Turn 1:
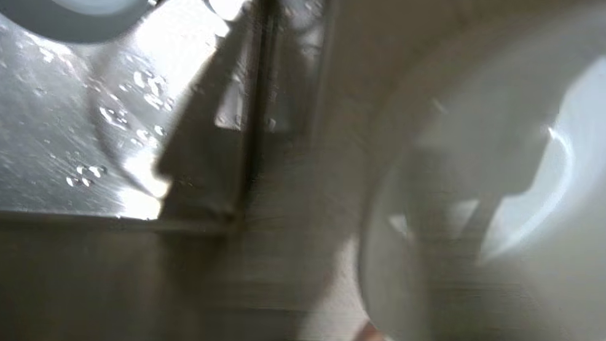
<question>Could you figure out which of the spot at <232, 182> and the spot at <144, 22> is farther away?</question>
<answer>The spot at <232, 182></answer>
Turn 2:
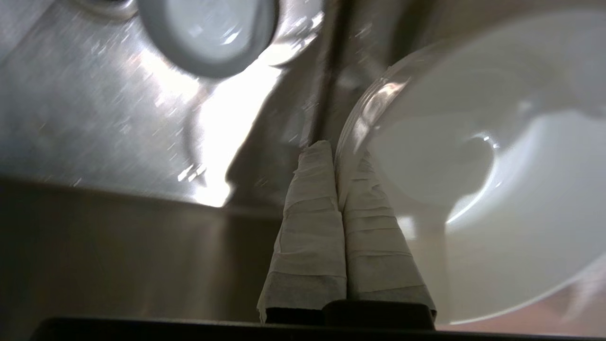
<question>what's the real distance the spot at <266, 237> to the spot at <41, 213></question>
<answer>28.3 cm</answer>
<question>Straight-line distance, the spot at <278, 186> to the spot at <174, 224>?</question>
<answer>14.8 cm</answer>
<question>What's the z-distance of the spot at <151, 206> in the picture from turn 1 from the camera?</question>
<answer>36.8 cm</answer>
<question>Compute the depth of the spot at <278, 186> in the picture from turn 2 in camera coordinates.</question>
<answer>43.0 cm</answer>
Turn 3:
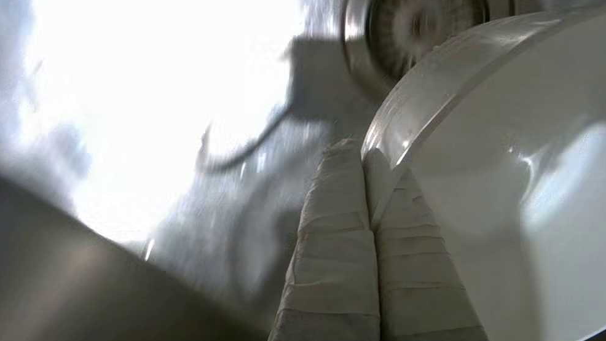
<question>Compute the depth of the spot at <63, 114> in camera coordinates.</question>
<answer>30.6 cm</answer>
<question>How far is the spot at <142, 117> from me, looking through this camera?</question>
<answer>30.8 cm</answer>
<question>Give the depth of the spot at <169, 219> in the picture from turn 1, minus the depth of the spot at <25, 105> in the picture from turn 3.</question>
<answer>6.5 cm</answer>
